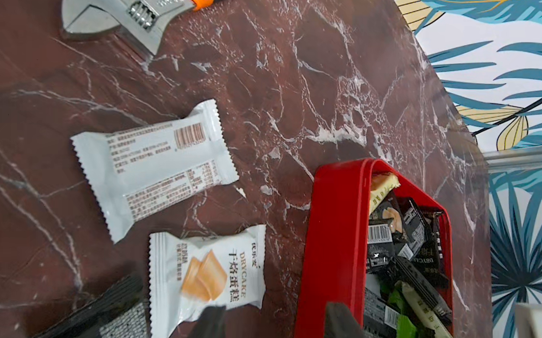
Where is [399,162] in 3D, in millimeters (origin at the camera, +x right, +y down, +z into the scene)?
(178, -10, 452)

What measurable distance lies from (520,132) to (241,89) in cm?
74.7

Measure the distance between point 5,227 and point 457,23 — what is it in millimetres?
651

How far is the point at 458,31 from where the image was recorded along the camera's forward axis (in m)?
0.557

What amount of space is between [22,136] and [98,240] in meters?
0.063

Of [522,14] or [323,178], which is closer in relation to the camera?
[323,178]

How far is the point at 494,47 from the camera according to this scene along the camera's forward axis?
56.5 centimetres

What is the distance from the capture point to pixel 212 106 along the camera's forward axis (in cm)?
22.6

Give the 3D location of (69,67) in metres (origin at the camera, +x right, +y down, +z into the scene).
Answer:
(-0.113, -0.054, 0.179)

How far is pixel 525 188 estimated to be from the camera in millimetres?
757

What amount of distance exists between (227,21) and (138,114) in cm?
11.1

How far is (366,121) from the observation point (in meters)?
0.401

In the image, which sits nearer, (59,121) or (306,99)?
(59,121)

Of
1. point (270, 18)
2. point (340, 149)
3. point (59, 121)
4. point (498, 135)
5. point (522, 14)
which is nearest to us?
point (59, 121)

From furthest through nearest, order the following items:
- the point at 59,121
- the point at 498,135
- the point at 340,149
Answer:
the point at 498,135
the point at 340,149
the point at 59,121

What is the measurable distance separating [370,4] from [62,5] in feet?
1.323

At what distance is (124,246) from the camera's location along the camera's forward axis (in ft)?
0.635

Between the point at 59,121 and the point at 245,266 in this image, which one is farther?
the point at 245,266

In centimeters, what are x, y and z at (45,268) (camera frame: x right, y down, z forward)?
(-11.1, 4.5, 16.7)

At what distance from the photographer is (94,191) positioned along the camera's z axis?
6.84 inches

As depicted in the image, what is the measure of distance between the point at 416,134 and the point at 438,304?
0.261 meters

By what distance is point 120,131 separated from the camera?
18.1 cm

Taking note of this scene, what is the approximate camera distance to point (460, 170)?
633mm
